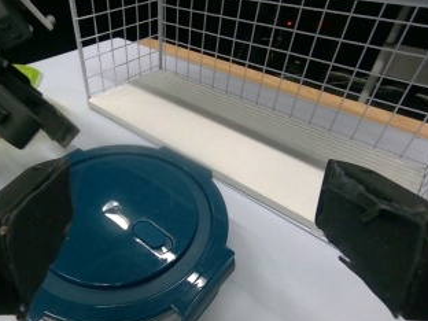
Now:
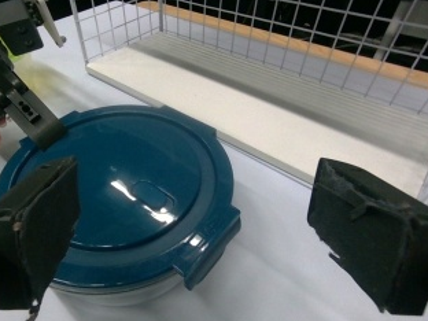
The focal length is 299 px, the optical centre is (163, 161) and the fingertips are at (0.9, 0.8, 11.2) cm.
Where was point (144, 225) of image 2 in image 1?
[143, 264]
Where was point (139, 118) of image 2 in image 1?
[139, 158]
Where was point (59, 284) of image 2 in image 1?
[55, 320]
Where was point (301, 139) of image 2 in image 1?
[292, 179]
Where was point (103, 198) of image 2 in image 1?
[104, 235]
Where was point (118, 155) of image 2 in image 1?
[120, 194]
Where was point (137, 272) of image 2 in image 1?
[136, 311]
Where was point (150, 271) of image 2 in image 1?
[148, 311]
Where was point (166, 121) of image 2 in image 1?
[165, 162]
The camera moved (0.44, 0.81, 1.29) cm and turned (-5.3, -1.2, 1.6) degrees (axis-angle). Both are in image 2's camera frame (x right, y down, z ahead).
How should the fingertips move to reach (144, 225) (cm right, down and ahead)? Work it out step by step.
Same point in image 1: (143, 264)
Lens distortion: small
Without the rotation = (143, 264) rotated by (5.3, 1.2, -1.6) degrees = (152, 234)
Disparity in y = 234 - 225 = 9 px, too small to triangulate
Depth: about 15.9 cm
Right of the camera = (x - centre x) * depth / focal length = (144 - 163) * 15.9 / 299 = -1.0 cm
Down from the camera = (y - centre y) * depth / focal length = (225 - 161) * 15.9 / 299 = 3.4 cm
From the fingertips = (right, down, depth) - fingertips = (-1.0, 3.4, 15.9) - (0.9, 0.8, 11.2) = (-1.9, 2.6, 4.7) cm
Would the fingertips close on that exact spot? no
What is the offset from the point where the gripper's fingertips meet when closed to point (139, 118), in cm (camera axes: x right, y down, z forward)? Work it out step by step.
Same point in image 1: (139, 158)
Lens distortion: small
Without the rotation = (139, 158) rotated by (5.3, 1.2, -1.6) degrees = (145, 131)
Disparity in y = 131 - 118 = 13 px
Pixels from centre = 131 - 161 = -30 px
Depth = (focal length * move down - pixels from centre * move ahead) / disparity = (299 * 0.81 - (-30) * 1.29) / 13 = (242.19 - (-38.7)) / 13 = 280.89 / 13 = 21.6 cm
Right of the camera = (x - centre x) * depth / focal length = (139 - 163) * 21.6 / 299 = -1.7 cm
Down from the camera = (y - centre y) * depth / focal length = (118 - 161) * 21.6 / 299 = -3.1 cm
From the fingertips = (right, down, depth) - fingertips = (-1.7, -3.1, 21.6) - (0.9, 0.8, 11.2) = (-2.6, -3.9, 10.4) cm
Would the fingertips close on that exact spot? no
